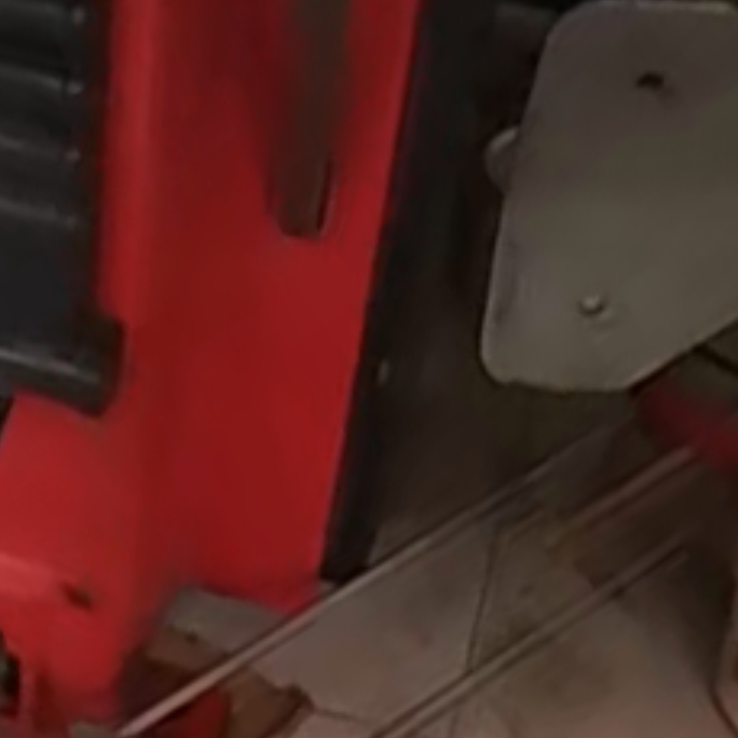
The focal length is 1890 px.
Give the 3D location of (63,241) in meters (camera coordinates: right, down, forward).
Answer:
(-0.128, -0.053, 0.781)

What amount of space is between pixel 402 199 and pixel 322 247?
0.05 m

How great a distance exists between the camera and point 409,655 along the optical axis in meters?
1.11

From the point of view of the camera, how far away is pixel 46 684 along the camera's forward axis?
982 mm

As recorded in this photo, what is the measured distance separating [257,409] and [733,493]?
29.8cm

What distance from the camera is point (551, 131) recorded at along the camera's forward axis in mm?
938

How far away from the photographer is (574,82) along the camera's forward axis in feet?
3.02

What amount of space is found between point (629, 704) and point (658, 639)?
0.134ft

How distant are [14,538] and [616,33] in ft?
1.21

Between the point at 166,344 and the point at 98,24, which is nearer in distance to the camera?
the point at 98,24

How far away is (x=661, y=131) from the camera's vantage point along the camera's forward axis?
0.95m

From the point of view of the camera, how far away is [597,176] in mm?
963

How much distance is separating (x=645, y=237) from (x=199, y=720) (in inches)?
13.81

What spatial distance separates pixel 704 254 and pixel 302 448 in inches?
9.12

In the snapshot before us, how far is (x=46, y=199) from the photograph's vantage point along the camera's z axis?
769 mm

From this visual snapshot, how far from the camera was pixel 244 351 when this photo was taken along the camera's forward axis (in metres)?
0.92

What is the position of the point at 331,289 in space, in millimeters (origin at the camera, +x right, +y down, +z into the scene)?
(-18, -38, 916)

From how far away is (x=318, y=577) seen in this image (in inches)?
40.58

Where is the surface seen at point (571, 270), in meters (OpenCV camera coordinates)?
(0.105, -0.051, 1.001)

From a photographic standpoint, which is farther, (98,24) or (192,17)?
(192,17)
